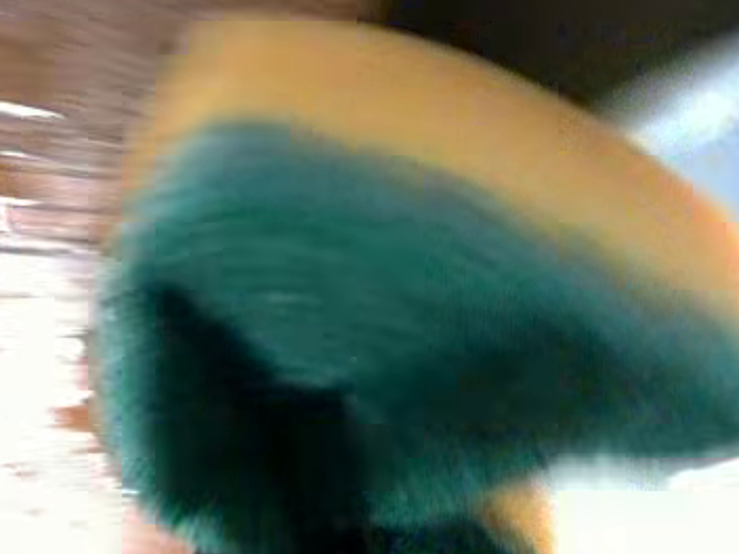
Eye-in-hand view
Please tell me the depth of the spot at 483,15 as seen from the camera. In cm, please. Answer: 10
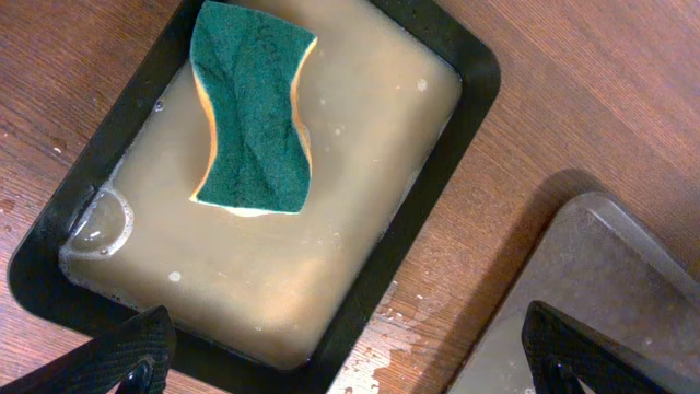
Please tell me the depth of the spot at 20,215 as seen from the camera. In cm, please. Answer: 21
